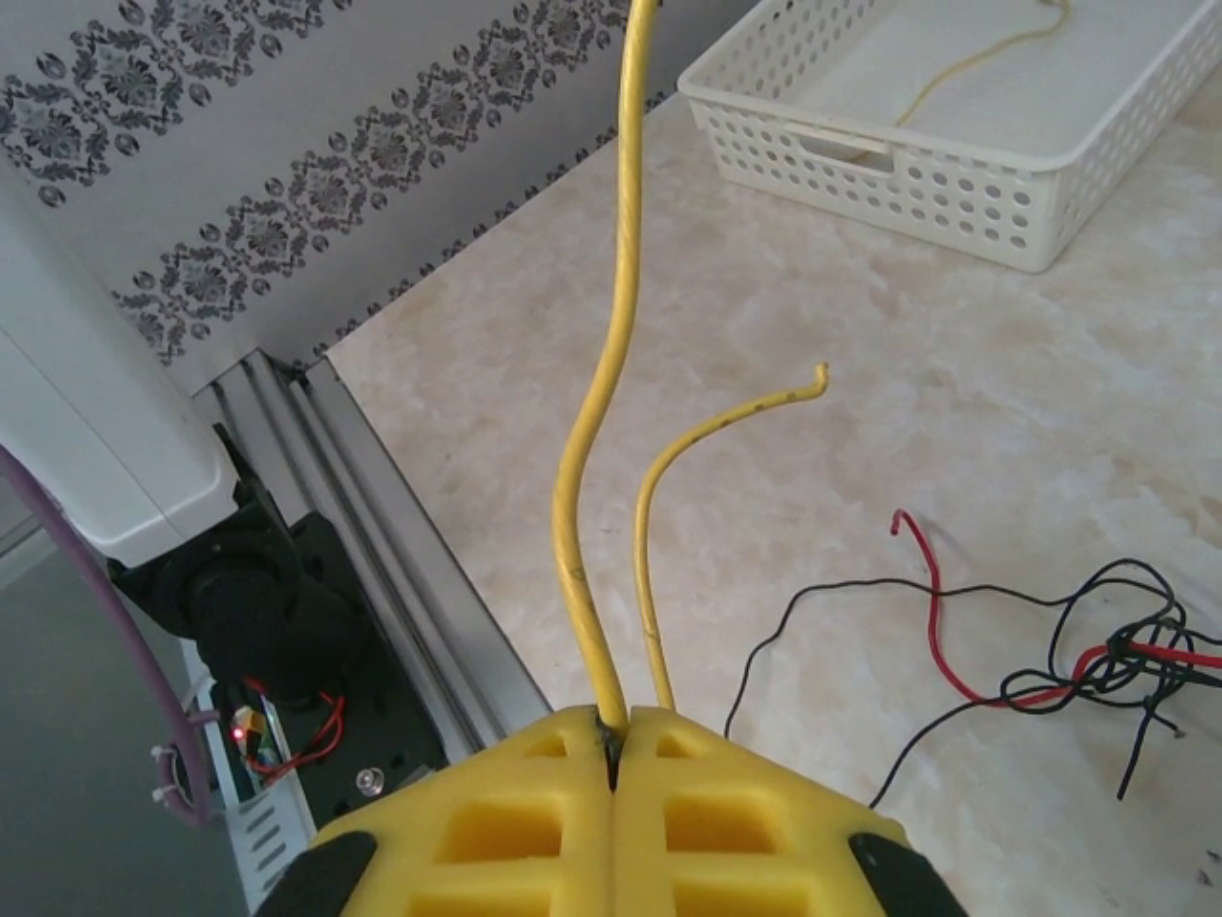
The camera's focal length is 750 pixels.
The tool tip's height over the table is 0.248 m.
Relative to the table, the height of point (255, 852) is 0.000 m.
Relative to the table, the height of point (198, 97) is 0.174 m.
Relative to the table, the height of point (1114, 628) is 0.000 m.
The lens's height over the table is 0.339 m.
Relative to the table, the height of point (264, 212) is 0.088 m.
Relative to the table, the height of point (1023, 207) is 0.049 m.
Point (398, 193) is 0.037 m above the table.
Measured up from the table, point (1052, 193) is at 0.063 m.
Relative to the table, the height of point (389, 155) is 0.067 m.
